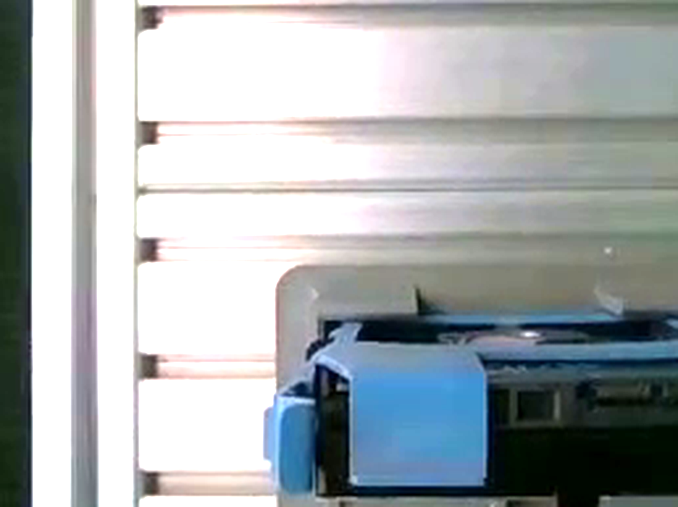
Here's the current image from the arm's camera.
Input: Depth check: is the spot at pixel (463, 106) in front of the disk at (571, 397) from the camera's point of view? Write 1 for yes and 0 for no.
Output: 0
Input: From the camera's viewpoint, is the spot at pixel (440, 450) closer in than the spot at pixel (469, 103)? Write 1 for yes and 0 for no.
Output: 1
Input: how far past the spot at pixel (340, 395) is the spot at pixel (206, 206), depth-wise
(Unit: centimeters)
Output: About 15.6 cm further away.
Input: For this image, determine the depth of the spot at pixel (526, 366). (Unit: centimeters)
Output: 22.4 cm from the camera.
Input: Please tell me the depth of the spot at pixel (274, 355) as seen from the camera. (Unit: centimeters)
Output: Depth: 36.1 cm.
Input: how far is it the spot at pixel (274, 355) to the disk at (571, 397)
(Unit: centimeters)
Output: Best guess: 17.4 cm.
